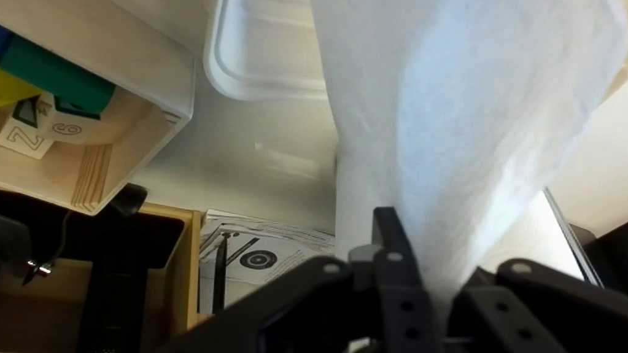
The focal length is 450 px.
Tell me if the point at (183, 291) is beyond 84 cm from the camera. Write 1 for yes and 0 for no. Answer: 0
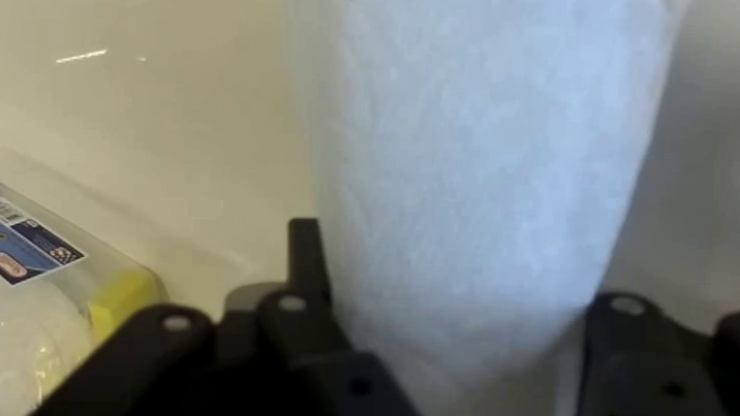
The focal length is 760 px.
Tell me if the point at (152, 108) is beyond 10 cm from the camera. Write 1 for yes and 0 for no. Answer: 1
